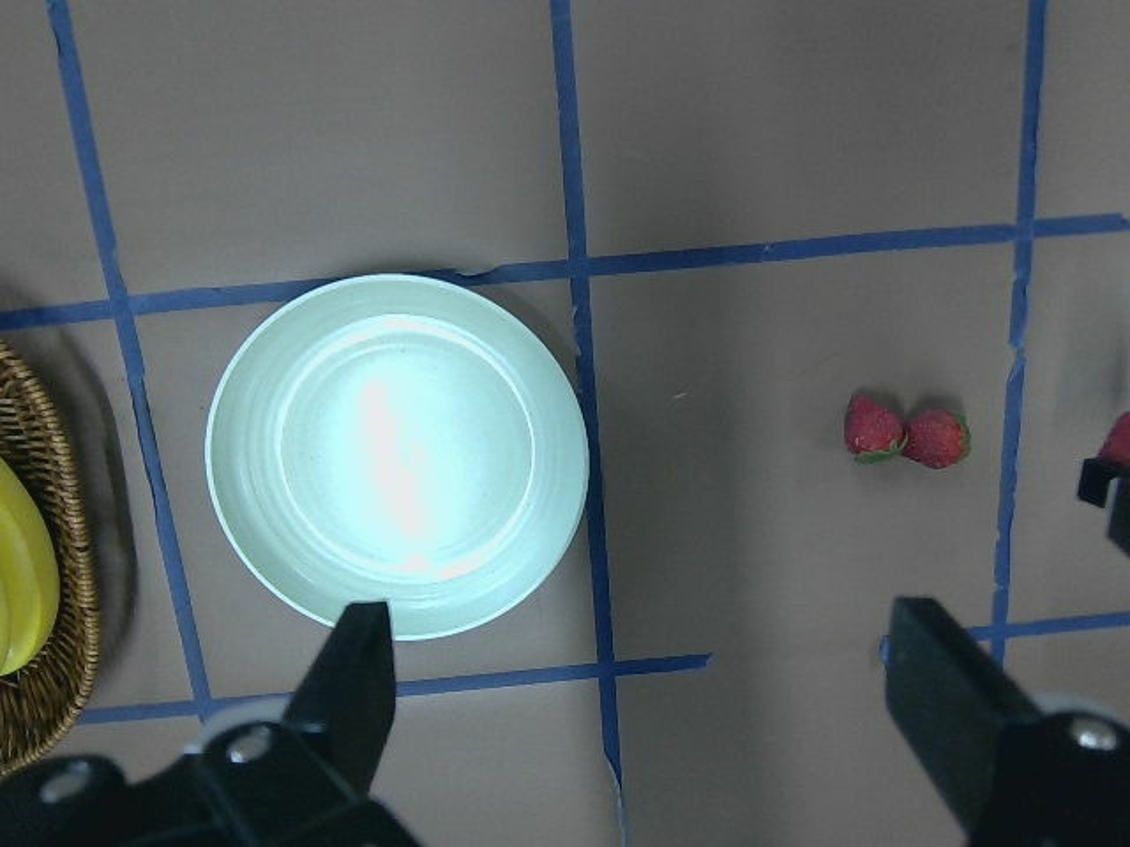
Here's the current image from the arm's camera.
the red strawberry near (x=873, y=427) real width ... 0.031 m
